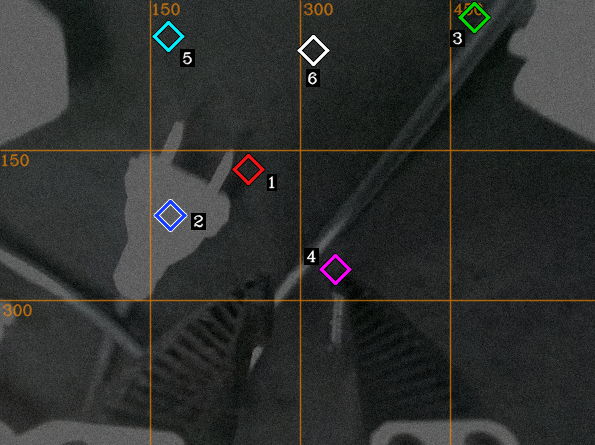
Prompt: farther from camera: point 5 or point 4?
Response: point 4

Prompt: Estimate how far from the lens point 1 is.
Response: about 4.9 inches

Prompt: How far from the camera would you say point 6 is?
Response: about 4.3 inches

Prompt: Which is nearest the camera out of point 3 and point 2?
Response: point 3

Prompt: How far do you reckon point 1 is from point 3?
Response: about 2.5 inches

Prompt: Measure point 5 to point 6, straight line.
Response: about 1.3 inches

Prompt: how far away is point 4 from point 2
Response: about 1.9 inches

